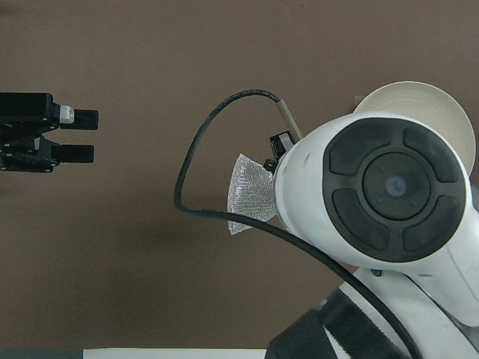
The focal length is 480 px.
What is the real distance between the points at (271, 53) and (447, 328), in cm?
67.5
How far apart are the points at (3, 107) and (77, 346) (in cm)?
53.1
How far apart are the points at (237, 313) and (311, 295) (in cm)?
13.0
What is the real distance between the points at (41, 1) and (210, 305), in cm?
62.7
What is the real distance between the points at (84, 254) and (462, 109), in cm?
69.7
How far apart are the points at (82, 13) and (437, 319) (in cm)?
83.2
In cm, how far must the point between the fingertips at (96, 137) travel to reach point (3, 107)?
11.0
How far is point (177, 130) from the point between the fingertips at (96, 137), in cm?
29.2
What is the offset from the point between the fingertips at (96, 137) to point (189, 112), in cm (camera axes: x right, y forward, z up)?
4.2, 29.6, 2.8
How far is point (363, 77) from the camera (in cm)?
86.7
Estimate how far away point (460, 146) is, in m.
0.841
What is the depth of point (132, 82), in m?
0.868
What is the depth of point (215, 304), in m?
0.817
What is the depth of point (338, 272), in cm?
25.8
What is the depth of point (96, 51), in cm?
87.0
